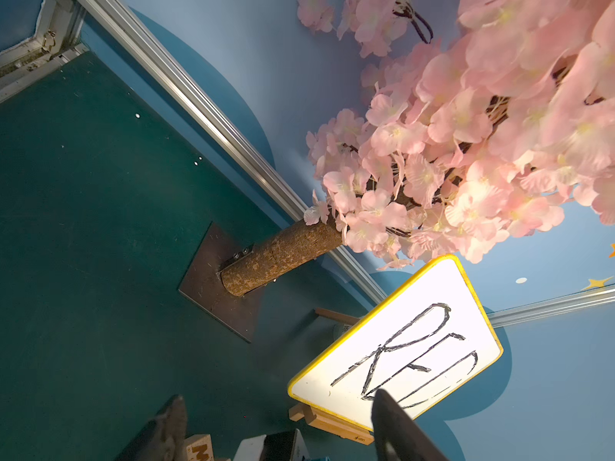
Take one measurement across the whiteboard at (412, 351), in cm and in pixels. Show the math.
Real span ≈ 27.2 cm
Edges: (334, 414), (478, 299)
Span in pixels = √((478 − 334)² + (414 − 299)²) = 184 px
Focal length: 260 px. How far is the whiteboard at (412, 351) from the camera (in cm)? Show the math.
Distance from the camera = focal length × real span ÷ span in pixels = 260 × 27.2 ÷ 184 = 38.4 cm
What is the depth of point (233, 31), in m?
0.366
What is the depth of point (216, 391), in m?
0.336
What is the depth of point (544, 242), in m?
0.598
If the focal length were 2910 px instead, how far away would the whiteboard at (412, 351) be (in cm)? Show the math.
Distance from the camera = focal length × real span ÷ span in pixels = 2910 × 27.2 ÷ 184 = 430.2 cm
